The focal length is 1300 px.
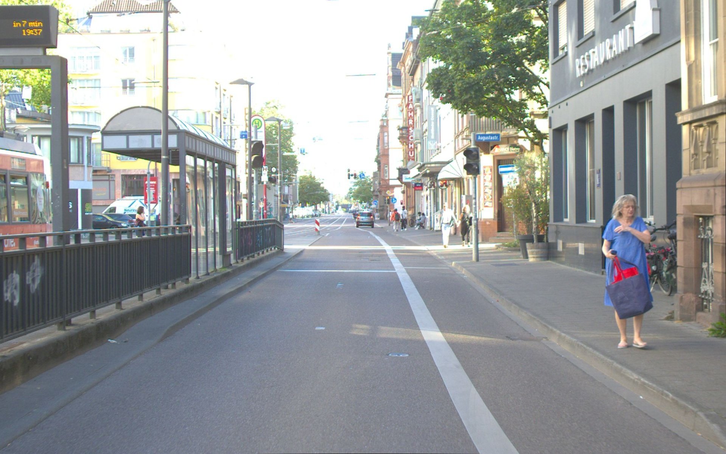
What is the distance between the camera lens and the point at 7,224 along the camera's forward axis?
94.6 ft

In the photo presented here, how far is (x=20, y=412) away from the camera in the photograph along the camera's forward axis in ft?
31.7

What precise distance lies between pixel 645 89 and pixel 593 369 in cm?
1149

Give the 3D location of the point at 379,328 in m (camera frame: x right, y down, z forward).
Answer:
(0.24, 1.36, 16.72)

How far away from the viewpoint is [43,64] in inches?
514

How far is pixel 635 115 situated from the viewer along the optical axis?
24.3 m

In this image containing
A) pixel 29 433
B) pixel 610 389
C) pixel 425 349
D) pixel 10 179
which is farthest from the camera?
pixel 10 179

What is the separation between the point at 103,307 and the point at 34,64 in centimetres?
265

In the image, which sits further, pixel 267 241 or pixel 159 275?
pixel 267 241

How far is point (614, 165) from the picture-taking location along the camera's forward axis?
26345 mm

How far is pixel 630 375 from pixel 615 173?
14595mm

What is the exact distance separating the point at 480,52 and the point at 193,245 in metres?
23.5

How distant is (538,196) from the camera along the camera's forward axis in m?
37.9

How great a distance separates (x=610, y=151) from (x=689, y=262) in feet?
28.0

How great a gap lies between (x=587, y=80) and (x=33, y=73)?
61.8ft

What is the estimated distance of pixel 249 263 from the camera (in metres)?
28.5

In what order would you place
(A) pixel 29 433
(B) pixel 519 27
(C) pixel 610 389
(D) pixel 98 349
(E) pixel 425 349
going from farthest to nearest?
(B) pixel 519 27 → (E) pixel 425 349 → (D) pixel 98 349 → (C) pixel 610 389 → (A) pixel 29 433

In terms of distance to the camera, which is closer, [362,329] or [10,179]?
[362,329]

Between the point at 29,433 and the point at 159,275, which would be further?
the point at 159,275

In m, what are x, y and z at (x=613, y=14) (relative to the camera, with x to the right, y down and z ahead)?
(5.15, -4.21, 26.37)

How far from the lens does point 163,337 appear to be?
582 inches

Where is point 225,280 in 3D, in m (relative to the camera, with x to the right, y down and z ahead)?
(-2.40, 1.03, 23.11)

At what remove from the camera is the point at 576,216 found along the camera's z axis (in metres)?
32.0
